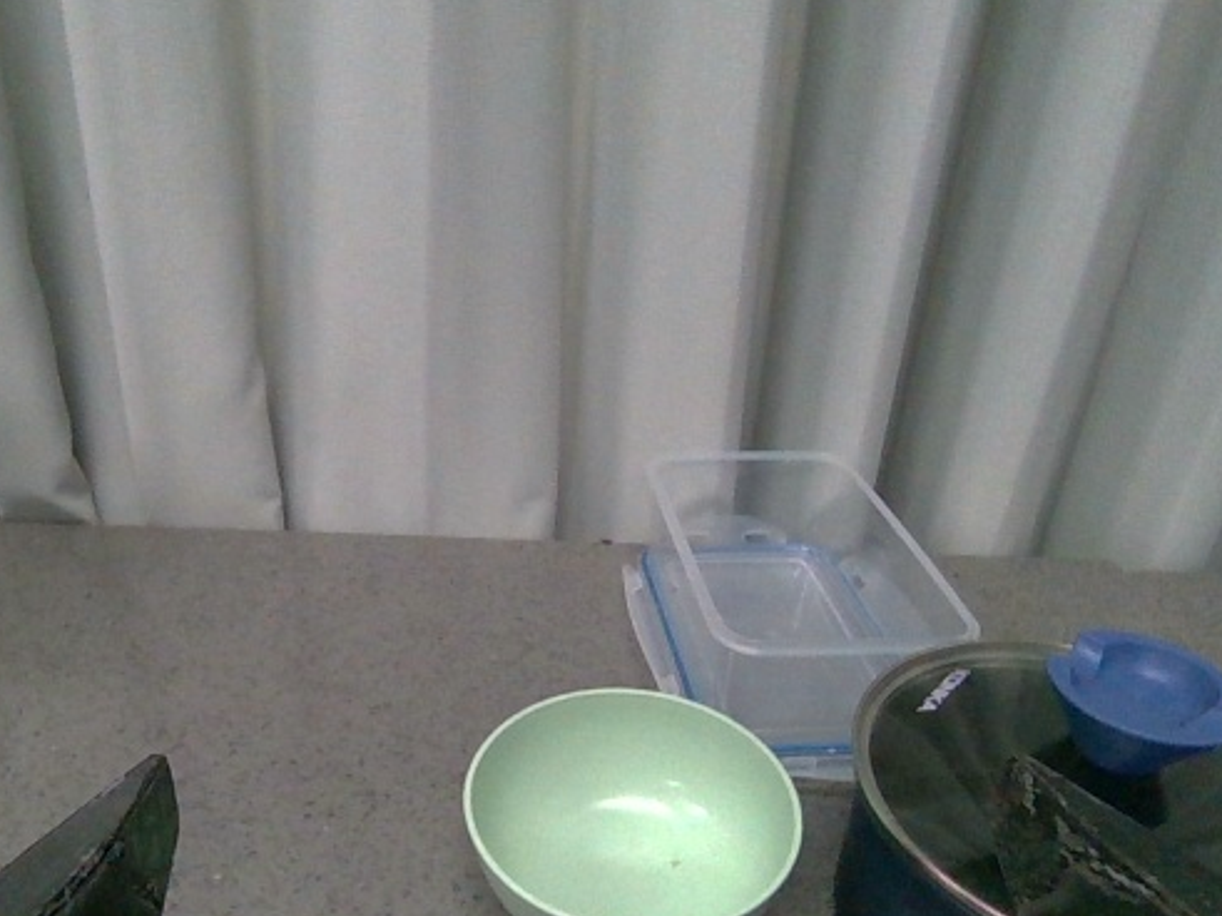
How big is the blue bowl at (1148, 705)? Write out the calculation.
Real span ≈ 5.2 cm
Edges: (1069, 722), (1213, 665)
Apparent span = √((1213 - 1069)² + (722 - 665)²) = 155 px
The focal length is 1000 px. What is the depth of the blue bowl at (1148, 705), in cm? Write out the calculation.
Depth = focal length × real span / apparent span = 1000 × 5.2 / 155 = 33.5 cm
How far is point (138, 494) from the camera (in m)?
0.693
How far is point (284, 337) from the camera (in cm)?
62.7
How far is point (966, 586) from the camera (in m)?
0.641
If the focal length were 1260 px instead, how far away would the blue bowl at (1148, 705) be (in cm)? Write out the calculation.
Depth = focal length × real span / apparent span = 1260 × 5.2 / 155 = 42.3 cm
